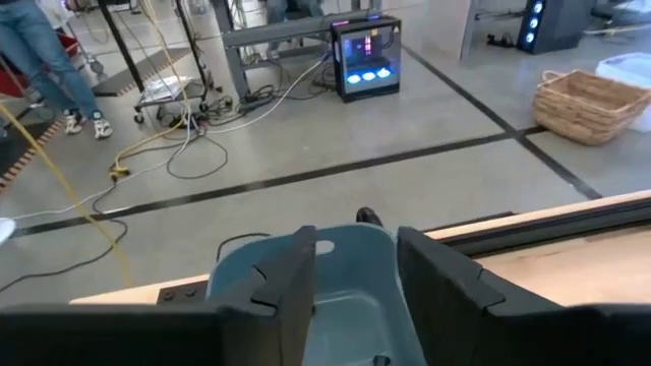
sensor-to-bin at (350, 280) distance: 0.30 meters
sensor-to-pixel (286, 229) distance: 1.56 meters
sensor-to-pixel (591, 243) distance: 0.33 meters
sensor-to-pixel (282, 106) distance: 2.62 meters
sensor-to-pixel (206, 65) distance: 3.22 meters
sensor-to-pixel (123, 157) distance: 2.26 meters
